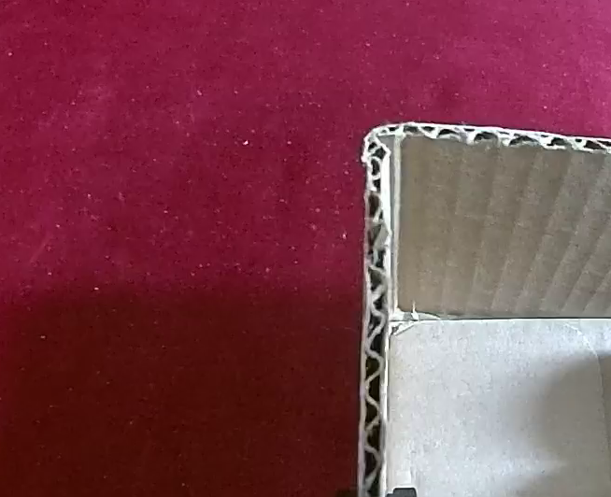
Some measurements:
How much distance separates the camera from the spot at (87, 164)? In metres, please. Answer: 0.254 metres
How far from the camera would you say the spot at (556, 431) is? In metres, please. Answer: 0.160 metres
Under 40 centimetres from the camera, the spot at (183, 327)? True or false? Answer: True
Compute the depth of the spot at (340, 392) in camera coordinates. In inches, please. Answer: 7.1 inches
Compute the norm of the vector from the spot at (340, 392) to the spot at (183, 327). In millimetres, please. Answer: 62 millimetres
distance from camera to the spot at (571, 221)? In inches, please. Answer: 5.2 inches
